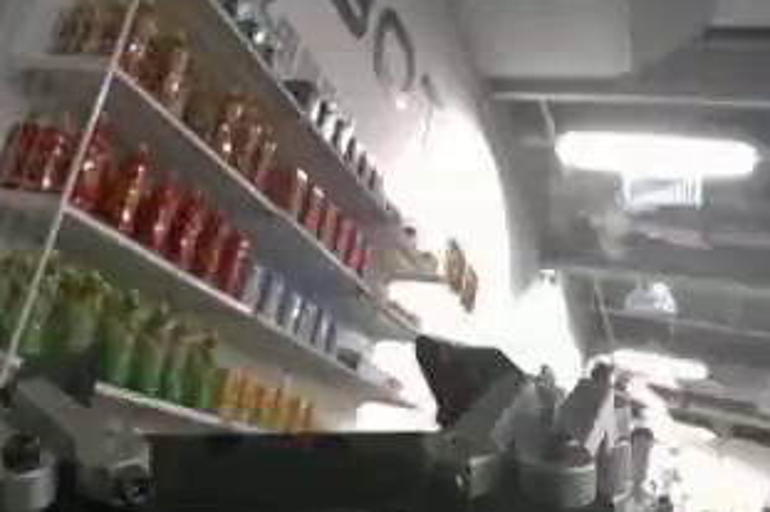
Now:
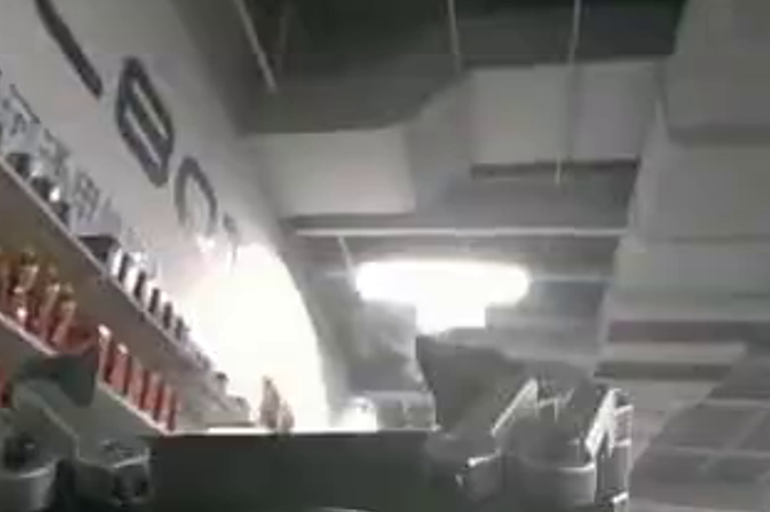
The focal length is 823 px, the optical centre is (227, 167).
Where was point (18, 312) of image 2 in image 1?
[224, 148]
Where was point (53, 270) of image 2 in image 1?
[256, 112]
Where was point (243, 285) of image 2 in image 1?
[437, 143]
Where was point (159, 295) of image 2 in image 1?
[355, 145]
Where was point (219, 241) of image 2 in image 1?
[415, 96]
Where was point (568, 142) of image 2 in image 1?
out of view
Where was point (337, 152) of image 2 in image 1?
[550, 8]
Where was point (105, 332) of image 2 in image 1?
[302, 176]
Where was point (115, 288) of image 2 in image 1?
[314, 133]
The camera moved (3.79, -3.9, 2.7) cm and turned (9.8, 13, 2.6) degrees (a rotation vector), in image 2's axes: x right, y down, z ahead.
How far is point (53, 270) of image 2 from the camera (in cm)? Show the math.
Same point in image 1: (256, 112)
Lens distortion: small
Without the rotation = (256, 112) rotated by (-9.8, -13, -2.6) degrees = (67, 257)
Disparity in x = 67 - 53 = 14 px
Pixels from centre = 67 - 227 = -160 px
Depth = (focal length · move right - pixels from centre · move ahead) / disparity = (823 · 3.79 - (-160) · 2.7) / 14 = (3119.17 - (-432)) / 14 = 3551.17 / 14 = 253.7 cm
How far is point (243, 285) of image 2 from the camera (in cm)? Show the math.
Same point in image 1: (437, 143)
Lens distortion: small
Without the rotation = (437, 143) rotated by (-9.8, -13, -2.6) degrees = (248, 279)
Disparity in y = 279 - 285 = -6 px, too small to triangulate
Depth ≈ 577.5 cm
